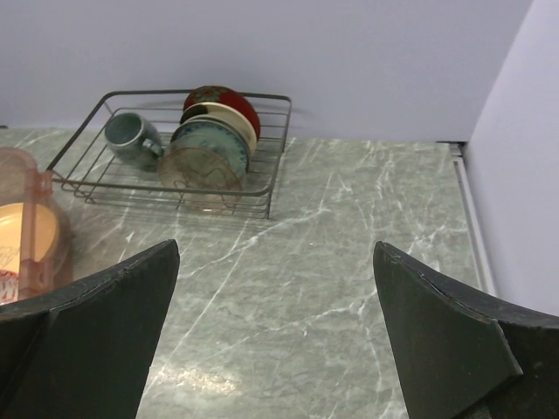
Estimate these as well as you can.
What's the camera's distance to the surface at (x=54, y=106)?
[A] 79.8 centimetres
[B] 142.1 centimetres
A

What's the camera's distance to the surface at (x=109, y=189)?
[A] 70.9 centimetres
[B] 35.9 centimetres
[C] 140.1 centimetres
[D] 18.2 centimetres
A

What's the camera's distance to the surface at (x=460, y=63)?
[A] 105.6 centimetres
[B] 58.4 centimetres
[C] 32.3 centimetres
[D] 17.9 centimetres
B

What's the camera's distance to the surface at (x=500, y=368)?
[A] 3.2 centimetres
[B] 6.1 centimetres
B

